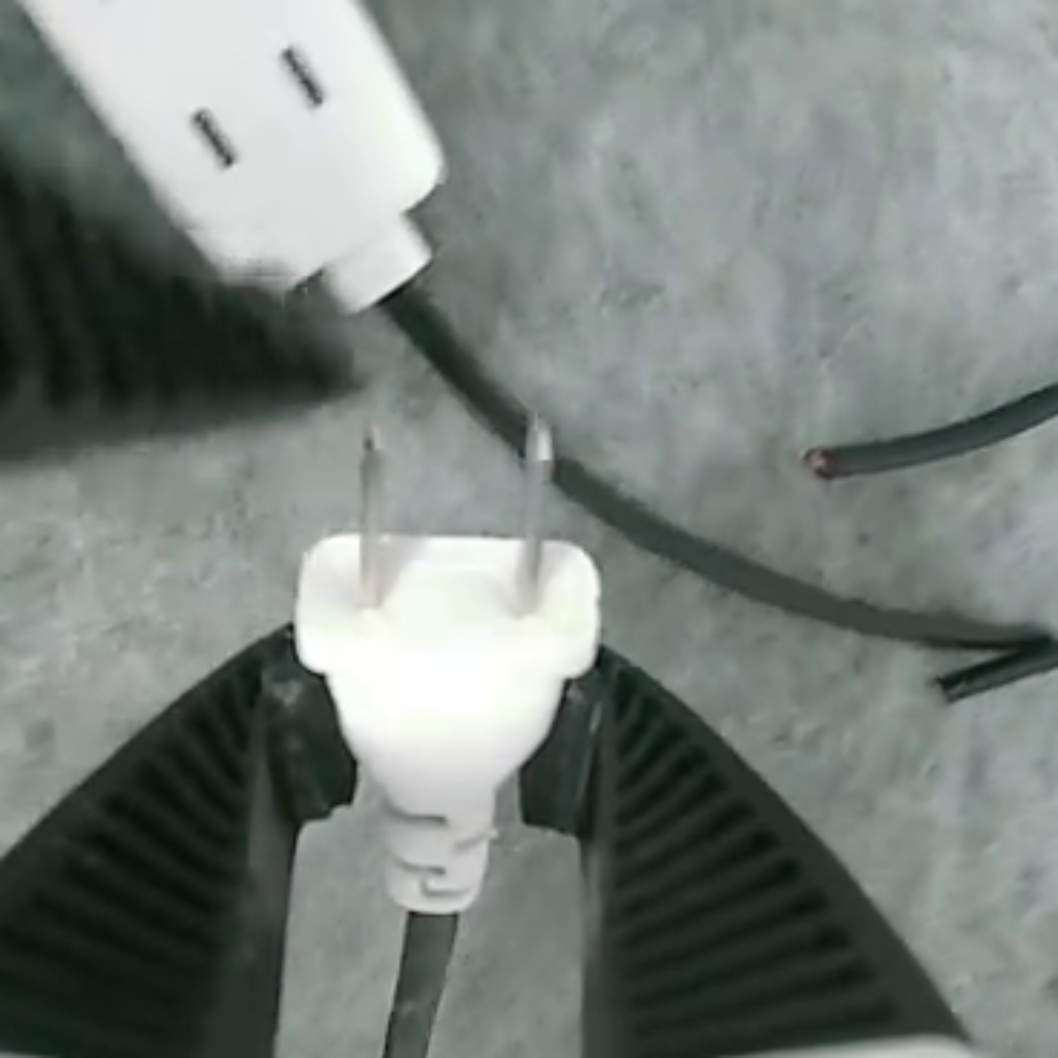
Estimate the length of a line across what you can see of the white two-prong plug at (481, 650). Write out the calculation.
Physical size ≈ 2.6 cm
Edges: (335, 704), (600, 607)
Apparent size = √((600 - 335)² + (704 - 607)²) = 282 px
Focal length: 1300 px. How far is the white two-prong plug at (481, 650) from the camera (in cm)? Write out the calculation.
Depth = focal length · physical size / apparent size = 1300 · 2.6 / 282 = 12.0 cm
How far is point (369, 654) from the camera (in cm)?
11.8
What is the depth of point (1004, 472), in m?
0.213
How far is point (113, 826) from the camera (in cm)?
9.8
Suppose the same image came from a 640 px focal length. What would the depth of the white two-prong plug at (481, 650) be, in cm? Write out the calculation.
Depth = focal length · physical size / apparent size = 640 · 2.6 / 282 = 5.9 cm
